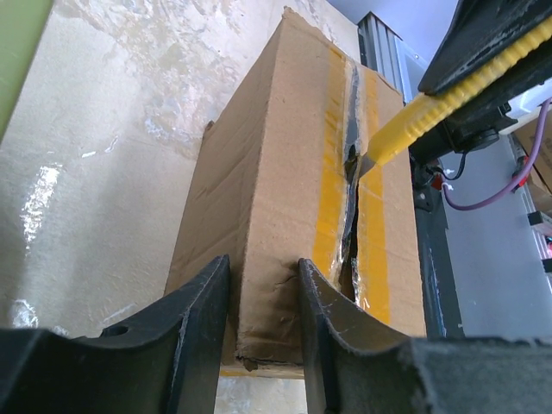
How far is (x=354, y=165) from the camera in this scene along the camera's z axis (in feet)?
0.607

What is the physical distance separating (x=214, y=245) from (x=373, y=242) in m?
0.084

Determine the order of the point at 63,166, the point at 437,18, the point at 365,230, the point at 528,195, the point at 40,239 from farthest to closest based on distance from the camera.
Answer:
the point at 528,195 > the point at 437,18 > the point at 63,166 > the point at 40,239 > the point at 365,230

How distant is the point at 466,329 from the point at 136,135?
0.471 meters

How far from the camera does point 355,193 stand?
18.0 centimetres

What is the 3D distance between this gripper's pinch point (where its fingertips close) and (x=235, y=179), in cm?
5.3

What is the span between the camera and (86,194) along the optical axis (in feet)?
0.763

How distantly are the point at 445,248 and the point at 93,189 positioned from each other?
0.463 m

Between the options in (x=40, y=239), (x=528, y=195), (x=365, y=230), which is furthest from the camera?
(x=528, y=195)

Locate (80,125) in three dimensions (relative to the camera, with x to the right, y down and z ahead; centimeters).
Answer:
(-14.8, -6.2, 24.6)

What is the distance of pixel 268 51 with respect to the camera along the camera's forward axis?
7.95 inches

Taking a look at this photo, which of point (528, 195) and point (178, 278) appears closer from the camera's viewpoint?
point (178, 278)

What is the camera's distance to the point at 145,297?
0.765 ft

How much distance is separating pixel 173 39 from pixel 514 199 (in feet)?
2.607

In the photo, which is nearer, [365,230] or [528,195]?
[365,230]

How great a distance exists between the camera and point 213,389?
0.112 m

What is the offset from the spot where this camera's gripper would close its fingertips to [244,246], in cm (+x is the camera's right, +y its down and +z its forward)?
(-0.7, -0.9, -1.0)

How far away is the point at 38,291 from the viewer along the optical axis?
0.652 feet

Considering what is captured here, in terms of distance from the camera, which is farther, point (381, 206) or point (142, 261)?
point (142, 261)

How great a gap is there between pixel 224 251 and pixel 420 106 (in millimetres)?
111

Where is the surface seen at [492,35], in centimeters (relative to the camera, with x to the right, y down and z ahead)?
(7.8, -6.4, 12.2)

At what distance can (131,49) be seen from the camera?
294 millimetres

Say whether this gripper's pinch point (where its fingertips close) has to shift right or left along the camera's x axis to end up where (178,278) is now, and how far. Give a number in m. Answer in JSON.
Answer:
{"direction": "left", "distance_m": 0.059}

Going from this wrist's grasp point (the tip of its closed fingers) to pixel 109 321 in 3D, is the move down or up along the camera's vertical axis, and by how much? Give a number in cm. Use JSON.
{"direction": "down", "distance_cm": 4.8}

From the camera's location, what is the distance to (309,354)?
0.332 ft

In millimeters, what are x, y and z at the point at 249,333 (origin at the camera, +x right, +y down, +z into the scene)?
(-12, 45, 123)

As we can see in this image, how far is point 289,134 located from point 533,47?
0.336ft
